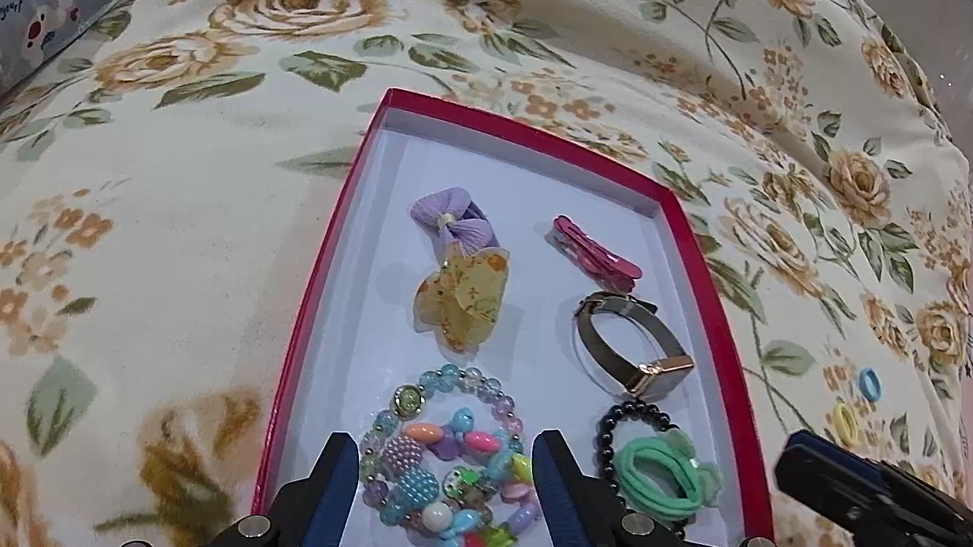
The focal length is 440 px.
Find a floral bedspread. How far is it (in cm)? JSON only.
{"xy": [78, 359], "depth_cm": 15.0}
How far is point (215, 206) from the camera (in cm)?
20.7
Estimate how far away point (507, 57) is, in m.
0.39
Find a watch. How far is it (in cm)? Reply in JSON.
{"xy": [648, 381], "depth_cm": 18.4}
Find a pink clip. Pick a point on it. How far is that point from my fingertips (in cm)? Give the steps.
Where the fingertips would meet: at (444, 445), depth ≈ 13.1 cm
Pink clip: at (600, 263), depth ≈ 23.0 cm
Ahead = object depth - fingertip depth = 23.0 - 13.1 = 9.9 cm
Right of the fingertips ≈ 8.7 cm
Down from the fingertips ≈ -7.2 cm
Straight-line distance = √(ahead² + right² + down²) = √(9.9² + 8.7² + (-7.2)²) = 15.0 cm
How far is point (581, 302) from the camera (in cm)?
21.0
